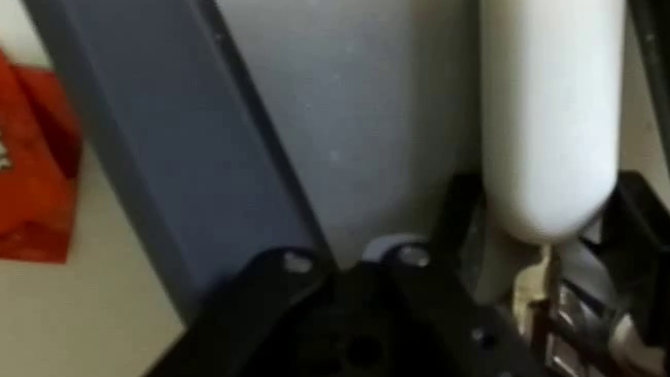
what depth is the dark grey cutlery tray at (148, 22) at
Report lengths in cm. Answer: 13.0
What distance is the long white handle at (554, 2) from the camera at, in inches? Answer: 5.3
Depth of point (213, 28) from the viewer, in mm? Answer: 151
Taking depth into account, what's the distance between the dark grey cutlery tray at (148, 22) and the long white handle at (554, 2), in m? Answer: 0.072
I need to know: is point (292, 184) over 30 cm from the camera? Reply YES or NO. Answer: NO
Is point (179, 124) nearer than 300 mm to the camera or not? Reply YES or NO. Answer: YES
